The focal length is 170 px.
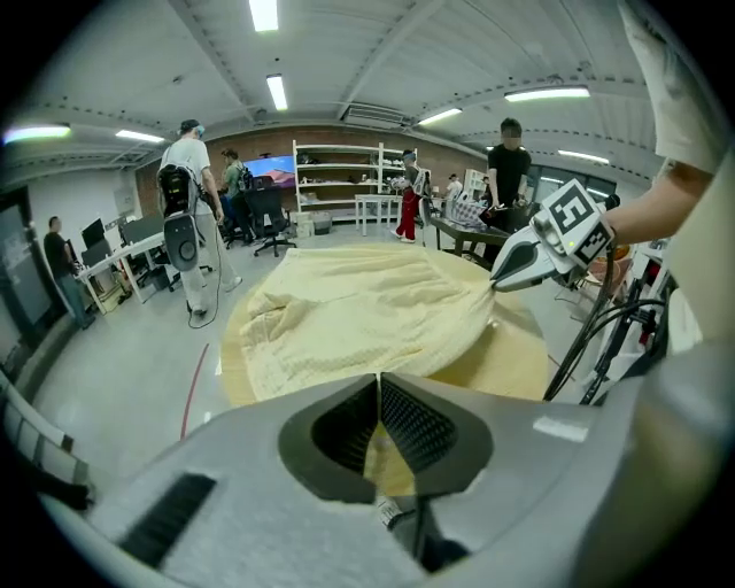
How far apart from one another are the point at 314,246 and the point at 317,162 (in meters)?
2.194

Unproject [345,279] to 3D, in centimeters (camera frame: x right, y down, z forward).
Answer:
(-5.7, -1.8, 35.2)

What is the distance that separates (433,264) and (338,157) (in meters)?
4.674

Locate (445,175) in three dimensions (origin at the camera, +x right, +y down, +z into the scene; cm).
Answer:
(235.6, -370.2, 482.0)

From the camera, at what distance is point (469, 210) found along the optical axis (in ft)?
8.487

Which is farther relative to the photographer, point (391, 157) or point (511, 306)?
point (391, 157)

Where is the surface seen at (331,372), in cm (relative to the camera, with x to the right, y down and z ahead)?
(-4.5, 9.2, 17.4)

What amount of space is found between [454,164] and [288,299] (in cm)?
674.7

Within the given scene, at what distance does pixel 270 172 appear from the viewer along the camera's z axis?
3.032 m

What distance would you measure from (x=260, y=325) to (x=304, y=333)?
0.064m

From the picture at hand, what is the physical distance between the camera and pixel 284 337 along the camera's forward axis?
0.702 ft

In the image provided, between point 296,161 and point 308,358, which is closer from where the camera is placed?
point 308,358

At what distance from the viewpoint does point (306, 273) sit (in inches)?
14.76

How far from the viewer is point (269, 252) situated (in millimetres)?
2539

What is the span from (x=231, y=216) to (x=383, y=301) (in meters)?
3.866

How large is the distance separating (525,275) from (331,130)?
5094 mm

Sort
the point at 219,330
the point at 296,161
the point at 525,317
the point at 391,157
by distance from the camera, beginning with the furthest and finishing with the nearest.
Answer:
the point at 391,157 → the point at 296,161 → the point at 219,330 → the point at 525,317

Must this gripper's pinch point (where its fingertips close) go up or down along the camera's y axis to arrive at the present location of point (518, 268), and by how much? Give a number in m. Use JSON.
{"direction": "up", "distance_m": 0.084}

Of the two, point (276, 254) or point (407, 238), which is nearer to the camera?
point (276, 254)

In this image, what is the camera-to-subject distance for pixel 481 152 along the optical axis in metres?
4.479

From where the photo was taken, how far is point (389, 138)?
381.1 centimetres

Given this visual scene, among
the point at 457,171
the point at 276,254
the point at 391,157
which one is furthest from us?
the point at 457,171

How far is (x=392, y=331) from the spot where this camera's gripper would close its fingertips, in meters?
0.128

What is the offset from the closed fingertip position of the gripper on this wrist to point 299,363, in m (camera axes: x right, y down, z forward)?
(-0.092, 0.033, 0.069)

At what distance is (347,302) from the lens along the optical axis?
0.281m

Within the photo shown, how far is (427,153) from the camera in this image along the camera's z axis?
14.140 ft

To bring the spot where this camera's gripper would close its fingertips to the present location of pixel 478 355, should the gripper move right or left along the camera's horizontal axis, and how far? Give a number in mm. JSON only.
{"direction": "right", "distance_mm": 143}
